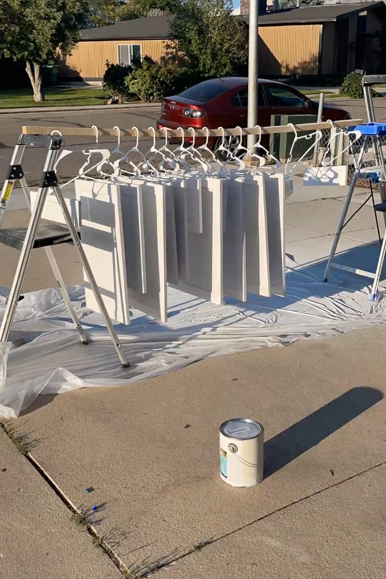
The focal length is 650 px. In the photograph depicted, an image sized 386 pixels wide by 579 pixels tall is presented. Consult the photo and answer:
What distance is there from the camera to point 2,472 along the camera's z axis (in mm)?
3064

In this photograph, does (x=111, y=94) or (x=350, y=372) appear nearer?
(x=350, y=372)

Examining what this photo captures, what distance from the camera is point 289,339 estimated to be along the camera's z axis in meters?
4.56

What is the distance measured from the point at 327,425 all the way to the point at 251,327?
4.54ft

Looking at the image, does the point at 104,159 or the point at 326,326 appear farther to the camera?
the point at 326,326

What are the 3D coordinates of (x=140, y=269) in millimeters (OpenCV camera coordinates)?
(-321, -120, 3994)

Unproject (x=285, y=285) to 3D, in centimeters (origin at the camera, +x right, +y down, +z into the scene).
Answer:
(70, -3, 496)

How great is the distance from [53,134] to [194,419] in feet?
5.81

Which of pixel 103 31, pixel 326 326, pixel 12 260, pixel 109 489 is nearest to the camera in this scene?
pixel 109 489

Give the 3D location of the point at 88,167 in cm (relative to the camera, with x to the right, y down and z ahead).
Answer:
(-175, -203, 1092)

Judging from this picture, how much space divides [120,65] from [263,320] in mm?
29906

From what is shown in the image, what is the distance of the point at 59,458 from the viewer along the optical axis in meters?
3.17

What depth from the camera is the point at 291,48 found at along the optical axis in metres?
40.6

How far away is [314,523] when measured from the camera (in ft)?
8.83

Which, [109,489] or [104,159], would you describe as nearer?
[109,489]

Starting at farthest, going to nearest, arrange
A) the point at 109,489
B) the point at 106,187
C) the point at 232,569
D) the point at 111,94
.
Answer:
the point at 111,94 → the point at 106,187 → the point at 109,489 → the point at 232,569

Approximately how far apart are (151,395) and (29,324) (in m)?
1.29

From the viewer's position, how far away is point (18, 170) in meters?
3.69

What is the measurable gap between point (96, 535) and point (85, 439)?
2.48 ft

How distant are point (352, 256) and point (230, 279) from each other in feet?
8.05

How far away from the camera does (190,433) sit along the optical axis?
3.37 meters

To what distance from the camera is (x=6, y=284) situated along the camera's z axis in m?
5.69

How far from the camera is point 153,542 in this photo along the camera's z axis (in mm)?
2582
